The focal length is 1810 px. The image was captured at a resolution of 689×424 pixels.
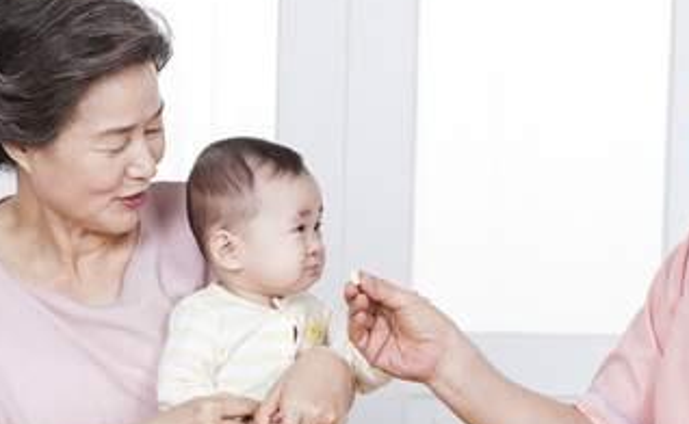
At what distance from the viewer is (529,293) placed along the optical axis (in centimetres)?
368

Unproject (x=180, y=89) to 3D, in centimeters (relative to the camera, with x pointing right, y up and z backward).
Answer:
(-32, 24, -359)

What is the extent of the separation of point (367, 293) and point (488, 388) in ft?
0.77

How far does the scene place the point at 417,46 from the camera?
11.8 feet

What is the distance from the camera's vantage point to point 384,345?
2.20m

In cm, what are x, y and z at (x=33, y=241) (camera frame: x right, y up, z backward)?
(-38, -4, -227)

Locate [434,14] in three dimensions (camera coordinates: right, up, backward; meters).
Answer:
(0.18, 0.40, -3.62)

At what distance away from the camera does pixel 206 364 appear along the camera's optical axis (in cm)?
211

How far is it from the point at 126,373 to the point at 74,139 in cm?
29

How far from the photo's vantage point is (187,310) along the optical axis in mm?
2147

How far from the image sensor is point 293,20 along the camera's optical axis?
3556 millimetres

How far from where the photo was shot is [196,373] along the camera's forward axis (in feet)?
6.88

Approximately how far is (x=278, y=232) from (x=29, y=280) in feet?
1.09

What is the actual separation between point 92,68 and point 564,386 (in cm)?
177

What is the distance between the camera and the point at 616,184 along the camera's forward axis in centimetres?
368

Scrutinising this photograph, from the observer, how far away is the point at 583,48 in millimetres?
3660

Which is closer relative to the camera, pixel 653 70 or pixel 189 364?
pixel 189 364

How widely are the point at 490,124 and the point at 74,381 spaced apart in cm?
162

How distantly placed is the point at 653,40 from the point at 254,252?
1.75 m

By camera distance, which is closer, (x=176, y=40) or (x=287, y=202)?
(x=287, y=202)

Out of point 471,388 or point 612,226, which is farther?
point 612,226
